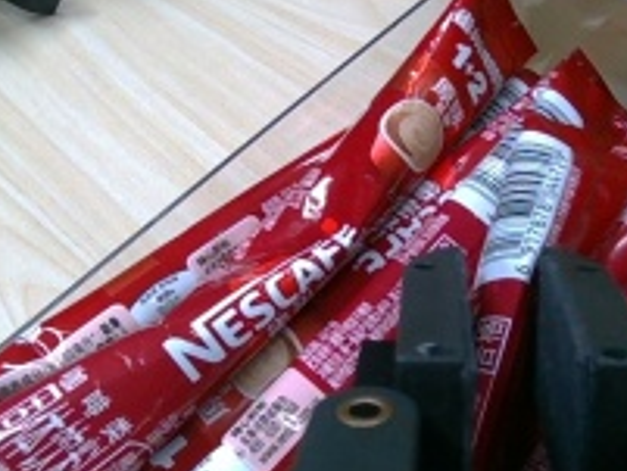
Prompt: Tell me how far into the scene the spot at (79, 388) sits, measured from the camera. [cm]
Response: 10.9

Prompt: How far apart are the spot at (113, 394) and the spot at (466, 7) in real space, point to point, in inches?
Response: 4.1

